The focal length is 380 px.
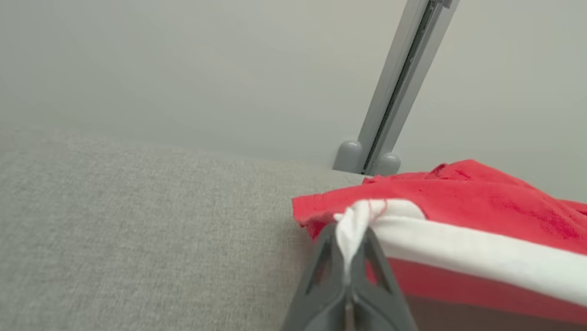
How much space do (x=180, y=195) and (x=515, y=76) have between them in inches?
21.17

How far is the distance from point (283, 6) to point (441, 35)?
0.219 metres

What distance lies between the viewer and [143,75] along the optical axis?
56.9 cm

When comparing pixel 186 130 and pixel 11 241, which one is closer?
pixel 11 241

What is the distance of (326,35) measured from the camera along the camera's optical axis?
21.28 inches

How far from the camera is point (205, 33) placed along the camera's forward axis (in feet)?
1.769

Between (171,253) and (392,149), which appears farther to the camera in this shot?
(392,149)

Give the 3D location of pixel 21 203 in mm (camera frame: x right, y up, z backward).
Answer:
(-135, -20, -208)

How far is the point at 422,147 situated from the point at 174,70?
39.5 centimetres

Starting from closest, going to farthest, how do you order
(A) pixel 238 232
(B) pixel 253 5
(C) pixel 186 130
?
1. (A) pixel 238 232
2. (B) pixel 253 5
3. (C) pixel 186 130

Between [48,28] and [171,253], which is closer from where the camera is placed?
[171,253]

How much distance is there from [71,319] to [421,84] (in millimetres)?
528

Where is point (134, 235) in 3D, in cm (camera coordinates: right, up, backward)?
(-7.9, -3.6, -20.2)

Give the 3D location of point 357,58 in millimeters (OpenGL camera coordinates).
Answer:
(94, 155, -557)

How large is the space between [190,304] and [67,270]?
0.055 m

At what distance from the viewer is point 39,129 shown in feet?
0.949

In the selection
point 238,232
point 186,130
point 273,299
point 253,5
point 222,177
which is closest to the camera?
point 273,299

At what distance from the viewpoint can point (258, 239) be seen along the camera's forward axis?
0.701ft

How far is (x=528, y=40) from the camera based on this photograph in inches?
20.55

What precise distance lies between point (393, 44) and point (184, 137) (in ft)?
1.128

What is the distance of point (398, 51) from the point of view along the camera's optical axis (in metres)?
0.553

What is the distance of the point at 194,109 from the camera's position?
0.599 m

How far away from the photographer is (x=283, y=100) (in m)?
0.592
